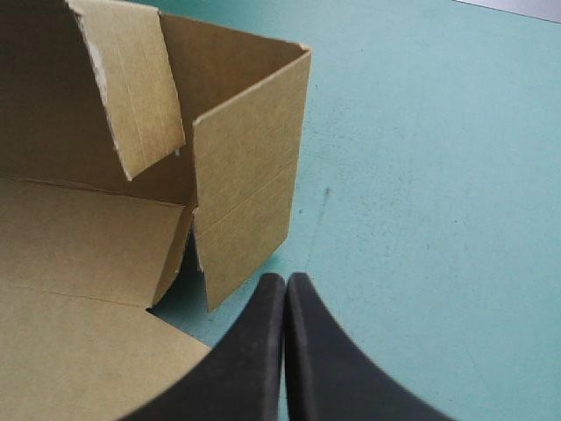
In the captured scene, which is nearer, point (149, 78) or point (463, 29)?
point (149, 78)

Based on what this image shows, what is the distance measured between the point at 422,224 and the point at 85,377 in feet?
1.07

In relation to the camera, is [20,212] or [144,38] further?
[20,212]

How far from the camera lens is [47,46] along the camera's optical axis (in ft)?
0.89

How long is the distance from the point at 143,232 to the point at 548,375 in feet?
1.23

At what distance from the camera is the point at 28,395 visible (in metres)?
0.32

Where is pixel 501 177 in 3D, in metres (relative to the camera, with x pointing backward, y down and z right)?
(-0.473, -0.014, 0.241)

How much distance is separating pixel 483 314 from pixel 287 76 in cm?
29.6

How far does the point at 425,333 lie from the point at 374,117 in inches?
9.51

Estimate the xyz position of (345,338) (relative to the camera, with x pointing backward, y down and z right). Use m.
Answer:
(-0.086, 0.029, 0.013)

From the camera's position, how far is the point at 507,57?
0.57 m

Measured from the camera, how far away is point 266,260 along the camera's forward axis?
0.40m

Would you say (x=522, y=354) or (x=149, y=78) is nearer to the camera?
(x=149, y=78)

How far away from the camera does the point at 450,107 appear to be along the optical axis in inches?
20.37

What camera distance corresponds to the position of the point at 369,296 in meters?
0.39

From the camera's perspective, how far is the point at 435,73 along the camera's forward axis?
0.54m

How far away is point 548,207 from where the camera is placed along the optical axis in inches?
18.09

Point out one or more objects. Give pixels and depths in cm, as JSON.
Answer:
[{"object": "end wall", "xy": [251, 174], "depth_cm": 27.3}]
